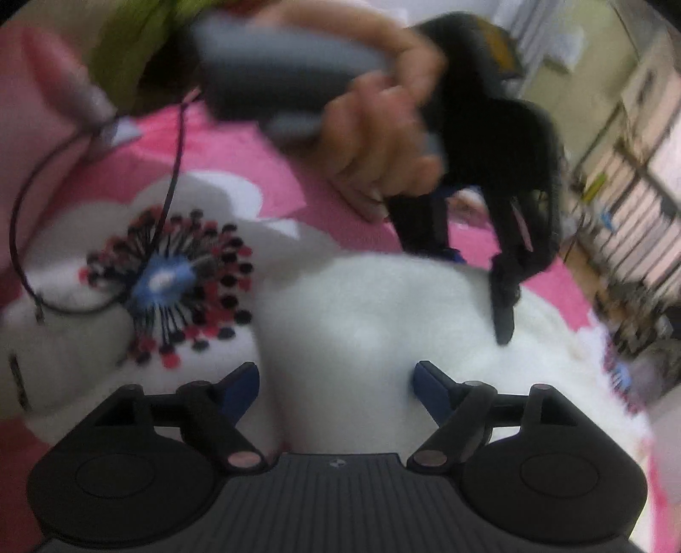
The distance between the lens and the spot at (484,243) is 0.309 m.
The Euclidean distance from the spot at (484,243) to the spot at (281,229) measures 0.214 m.
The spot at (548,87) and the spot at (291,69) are 1.765 m apart.
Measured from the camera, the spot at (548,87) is 1.090 m away.
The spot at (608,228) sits 1.255 m from the camera.
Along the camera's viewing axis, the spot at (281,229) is 0.219 m out.
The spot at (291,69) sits 0.087 m from the camera.
